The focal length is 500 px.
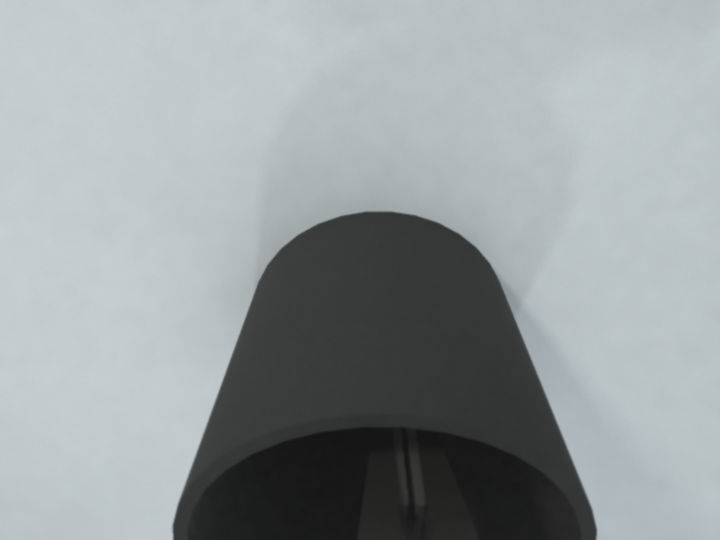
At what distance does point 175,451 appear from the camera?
8.21 inches

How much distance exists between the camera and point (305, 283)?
0.123 m

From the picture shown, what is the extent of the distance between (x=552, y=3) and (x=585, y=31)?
1.1cm

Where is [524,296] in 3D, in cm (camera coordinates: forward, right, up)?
(16.4, 5.4, -0.9)

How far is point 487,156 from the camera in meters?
0.140

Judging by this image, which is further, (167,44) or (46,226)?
(46,226)

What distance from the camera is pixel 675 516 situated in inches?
8.84

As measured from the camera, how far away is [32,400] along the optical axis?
0.194m

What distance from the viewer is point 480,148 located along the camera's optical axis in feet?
0.455

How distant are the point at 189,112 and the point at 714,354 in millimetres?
191

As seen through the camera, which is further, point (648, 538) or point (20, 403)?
point (648, 538)

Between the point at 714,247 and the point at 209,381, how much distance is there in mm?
177

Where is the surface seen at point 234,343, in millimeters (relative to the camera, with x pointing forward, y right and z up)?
(177, -45, -26)

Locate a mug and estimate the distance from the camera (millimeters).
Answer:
[378,361], 92 millimeters

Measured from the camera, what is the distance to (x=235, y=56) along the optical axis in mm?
127

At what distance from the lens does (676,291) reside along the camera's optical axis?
16.2 cm
